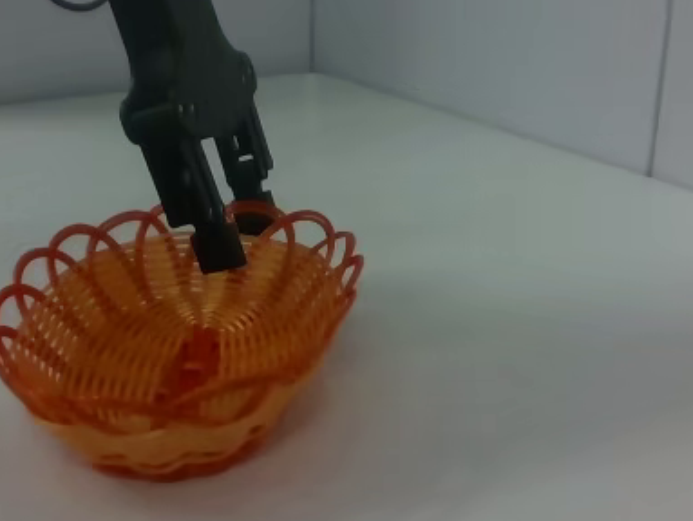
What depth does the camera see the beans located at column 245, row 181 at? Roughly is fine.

beans not found

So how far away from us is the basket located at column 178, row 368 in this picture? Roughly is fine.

39 centimetres

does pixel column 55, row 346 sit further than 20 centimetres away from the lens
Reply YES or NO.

YES

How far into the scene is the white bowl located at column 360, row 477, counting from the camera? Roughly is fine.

not in this picture

